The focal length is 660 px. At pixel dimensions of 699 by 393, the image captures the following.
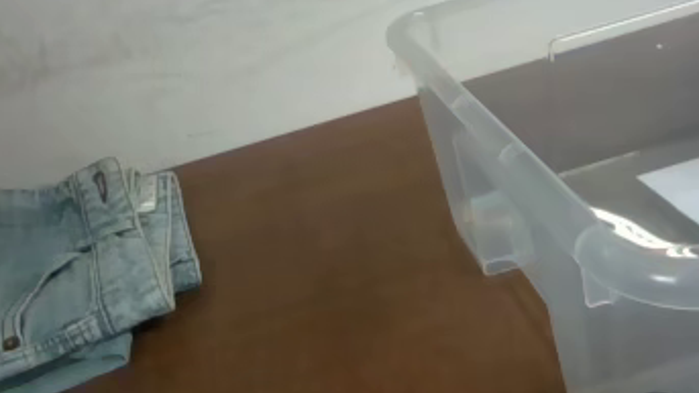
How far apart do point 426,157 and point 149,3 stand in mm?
271

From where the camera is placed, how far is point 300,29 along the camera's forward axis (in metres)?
0.594

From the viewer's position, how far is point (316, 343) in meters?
0.373

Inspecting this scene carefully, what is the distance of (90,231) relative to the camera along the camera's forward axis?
0.485 metres

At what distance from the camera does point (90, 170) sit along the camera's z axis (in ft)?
1.733

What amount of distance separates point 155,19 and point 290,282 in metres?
0.282

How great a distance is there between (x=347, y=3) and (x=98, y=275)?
0.321m

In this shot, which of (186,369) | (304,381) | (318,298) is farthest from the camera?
(318,298)

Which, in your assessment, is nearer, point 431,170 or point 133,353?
point 133,353

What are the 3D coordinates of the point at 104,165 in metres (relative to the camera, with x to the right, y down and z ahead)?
(-0.197, -0.025, 0.522)

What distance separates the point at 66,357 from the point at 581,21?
0.365 m

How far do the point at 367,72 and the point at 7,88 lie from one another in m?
0.325

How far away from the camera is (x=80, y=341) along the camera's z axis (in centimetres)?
37.3

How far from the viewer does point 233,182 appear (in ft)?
1.879

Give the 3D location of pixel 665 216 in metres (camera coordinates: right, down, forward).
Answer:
(0.183, 0.012, 0.392)

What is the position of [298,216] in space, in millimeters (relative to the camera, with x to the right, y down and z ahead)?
(-39, 15, 497)

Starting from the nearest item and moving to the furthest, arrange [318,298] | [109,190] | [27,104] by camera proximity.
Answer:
[318,298] → [109,190] → [27,104]

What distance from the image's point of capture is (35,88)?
573mm

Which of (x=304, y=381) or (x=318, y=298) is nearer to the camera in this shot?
(x=304, y=381)

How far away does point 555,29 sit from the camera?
40.3 centimetres

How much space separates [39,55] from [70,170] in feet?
0.360

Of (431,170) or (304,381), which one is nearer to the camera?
(304,381)

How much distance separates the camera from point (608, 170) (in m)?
0.445
